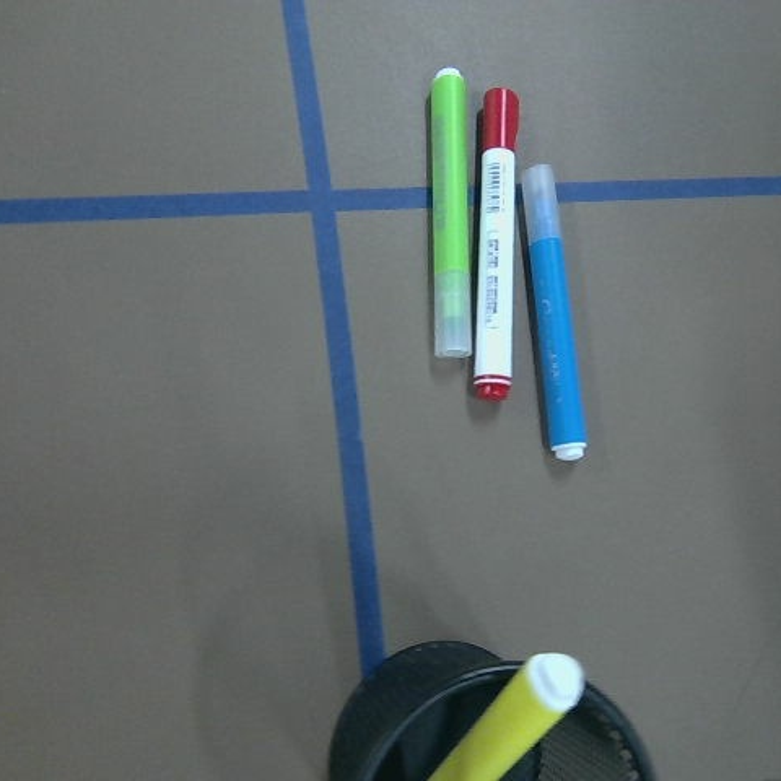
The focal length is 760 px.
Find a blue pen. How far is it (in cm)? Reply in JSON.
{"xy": [557, 350], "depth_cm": 32.6}
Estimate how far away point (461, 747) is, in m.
0.22
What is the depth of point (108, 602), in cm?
27.2
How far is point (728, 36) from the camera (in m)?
0.40
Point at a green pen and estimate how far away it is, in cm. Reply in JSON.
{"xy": [451, 280], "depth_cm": 32.1}
